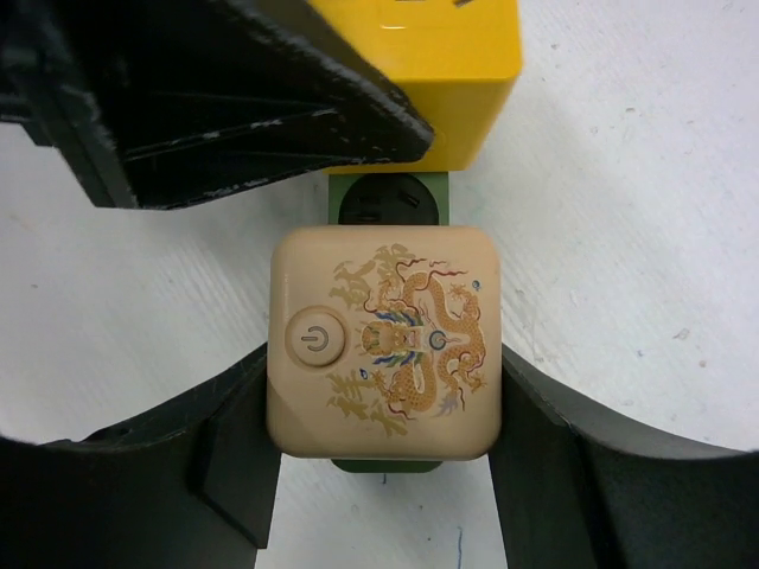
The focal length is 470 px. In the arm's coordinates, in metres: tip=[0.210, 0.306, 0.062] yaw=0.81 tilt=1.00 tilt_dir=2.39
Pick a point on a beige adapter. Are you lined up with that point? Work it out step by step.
Beige adapter: pixel (382, 344)
Going straight down, the gripper lands at: (384, 348)
Gap right in the picture ≈ 0.000 m
Gap up in the picture ≈ 0.000 m
Picture right, in the arm's axes = (cos(yaw), sin(yaw)) = (cos(0.81), sin(0.81)) = (0.689, 0.724)
Picture up, in the arm's axes = (-sin(yaw), cos(yaw)) = (-0.724, 0.689)
Move = gap right × picture right + gap up × picture up = 0.000 × (0.689, 0.724) + 0.000 × (-0.724, 0.689) = (0.000, 0.000) m
Goal = tip + move = (0.210, 0.306) + (0.000, 0.000) = (0.210, 0.306) m
Length of the move = √(0.000² + 0.000²) = 0.000 m
Lined up (within 0.02 m)? 0.000 < 0.02, so yes
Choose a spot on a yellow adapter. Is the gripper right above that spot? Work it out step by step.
Yellow adapter: pixel (474, 58)
Going straight down, the gripper lands at: (384, 348)
Gap right in the picture ≈ 0.022 m
Gap up in the picture ≈ 0.069 m
Picture right, in the arm's axes = (cos(yaw), sin(yaw)) = (cos(0.81), sin(0.81)) = (0.689, 0.724)
Picture up, in the arm's axes = (-sin(yaw), cos(yaw)) = (-0.724, 0.689)
Move = gap right × picture right + gap up × picture up = 0.022 × (0.689, 0.724) + 0.069 × (-0.724, 0.689) = (-0.035, 0.063) m
Goal = tip + move = (0.210, 0.306) + (-0.035, 0.063) = (0.175, 0.369) m
Length of the move = √((-0.035)² + 0.063²) = 0.072 m
Lined up (within 0.02 m)? 0.072 ≥ 0.02, so no
